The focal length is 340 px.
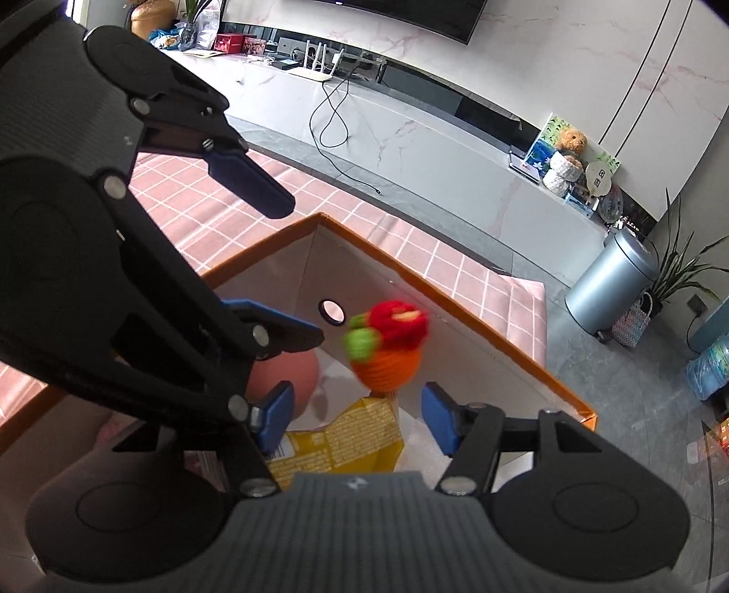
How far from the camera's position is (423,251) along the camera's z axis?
0.406 m

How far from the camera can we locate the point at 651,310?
3.555 ft

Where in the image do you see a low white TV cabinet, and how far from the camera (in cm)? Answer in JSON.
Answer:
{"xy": [410, 137], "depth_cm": 123.8}

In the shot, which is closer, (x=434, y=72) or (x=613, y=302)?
(x=613, y=302)

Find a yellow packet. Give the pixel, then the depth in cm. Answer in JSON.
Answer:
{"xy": [346, 438], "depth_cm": 16.7}

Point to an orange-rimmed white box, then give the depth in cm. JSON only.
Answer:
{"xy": [456, 315], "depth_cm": 18.6}

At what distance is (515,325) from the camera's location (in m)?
0.368

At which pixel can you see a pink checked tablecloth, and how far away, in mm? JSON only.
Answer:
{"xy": [218, 205], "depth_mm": 358}

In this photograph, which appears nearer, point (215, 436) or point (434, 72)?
point (215, 436)

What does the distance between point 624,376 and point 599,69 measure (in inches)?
50.31

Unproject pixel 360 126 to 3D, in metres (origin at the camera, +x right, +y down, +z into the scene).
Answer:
(0.001, -0.755, 1.287)

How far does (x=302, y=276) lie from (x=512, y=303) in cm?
28.0

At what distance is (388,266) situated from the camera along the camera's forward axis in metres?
0.193

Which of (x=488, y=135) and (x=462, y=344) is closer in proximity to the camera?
(x=462, y=344)

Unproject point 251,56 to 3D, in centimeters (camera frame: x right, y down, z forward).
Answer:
(-56.7, -130.5, 135.8)

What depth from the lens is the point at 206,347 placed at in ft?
0.333

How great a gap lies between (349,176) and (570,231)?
94.8 centimetres

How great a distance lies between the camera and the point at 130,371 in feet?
0.219

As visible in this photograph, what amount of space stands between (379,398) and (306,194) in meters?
0.307

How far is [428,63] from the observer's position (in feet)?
3.960

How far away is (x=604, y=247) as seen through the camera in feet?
3.496
